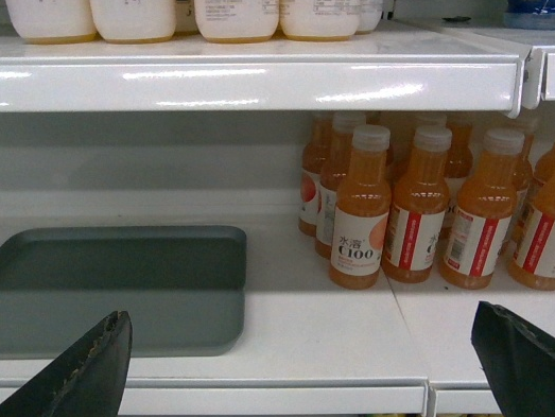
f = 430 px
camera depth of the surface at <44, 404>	0.066 m
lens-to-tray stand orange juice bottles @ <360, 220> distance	0.499 m
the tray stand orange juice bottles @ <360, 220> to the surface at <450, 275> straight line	0.154 m
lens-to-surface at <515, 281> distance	0.562 m
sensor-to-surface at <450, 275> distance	0.550 m
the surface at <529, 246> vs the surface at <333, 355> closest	the surface at <333, 355>
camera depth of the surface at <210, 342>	0.432 m
